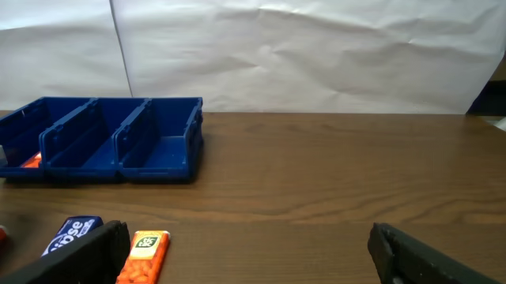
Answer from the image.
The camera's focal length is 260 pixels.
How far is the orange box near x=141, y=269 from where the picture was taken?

around 0.248 m

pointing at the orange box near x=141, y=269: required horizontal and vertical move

left 0.109 m; down 0.150 m

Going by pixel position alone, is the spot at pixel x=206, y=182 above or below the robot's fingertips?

above

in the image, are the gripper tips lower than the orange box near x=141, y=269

no

